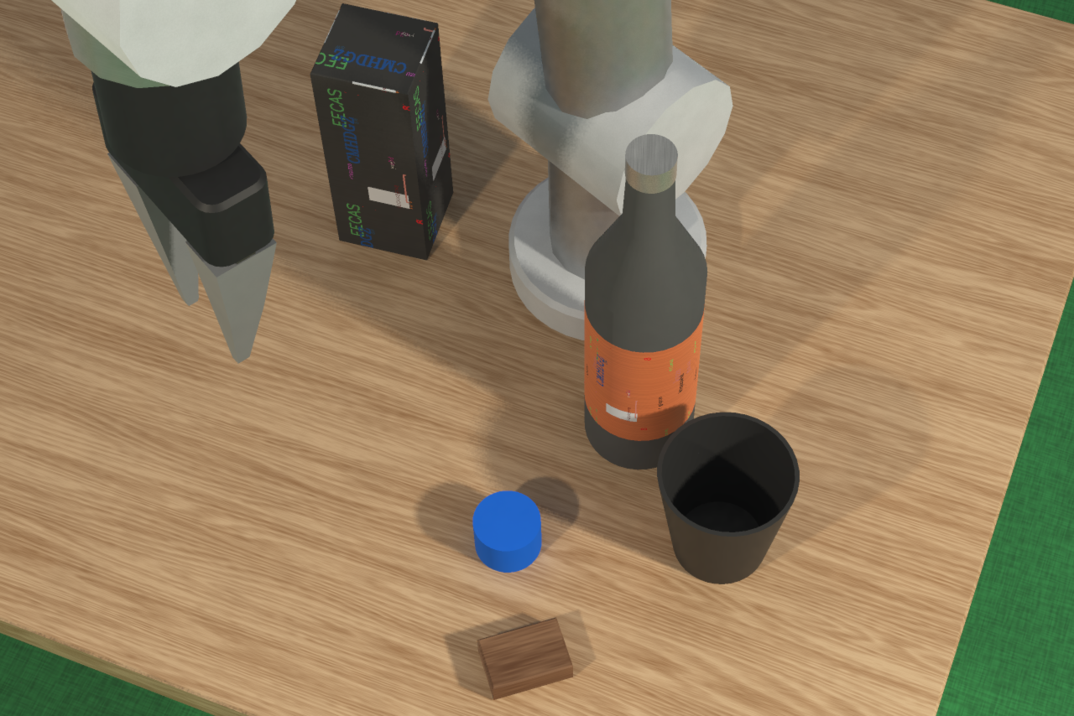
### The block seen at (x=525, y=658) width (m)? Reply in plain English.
Edge to edge, the block seen at (x=525, y=658) spans 0.05 meters.

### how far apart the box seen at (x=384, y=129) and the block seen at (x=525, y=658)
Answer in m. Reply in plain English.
The segment joining the box seen at (x=384, y=129) and the block seen at (x=525, y=658) has a length of 0.37 meters.

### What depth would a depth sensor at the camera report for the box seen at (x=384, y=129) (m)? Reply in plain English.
As far as I can tell, the box seen at (x=384, y=129) is 1.34 meters from the camera.

